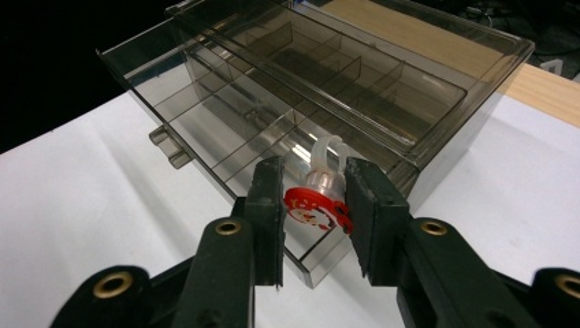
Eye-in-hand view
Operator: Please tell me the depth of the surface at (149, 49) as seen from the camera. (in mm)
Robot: 246mm.
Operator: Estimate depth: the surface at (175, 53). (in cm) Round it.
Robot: 27cm.
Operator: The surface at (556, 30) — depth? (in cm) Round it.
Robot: 147cm.
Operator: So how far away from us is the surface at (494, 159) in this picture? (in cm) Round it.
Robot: 25cm.
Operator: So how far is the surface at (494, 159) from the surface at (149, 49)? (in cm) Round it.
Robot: 31cm.
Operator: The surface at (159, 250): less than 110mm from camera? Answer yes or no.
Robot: No.
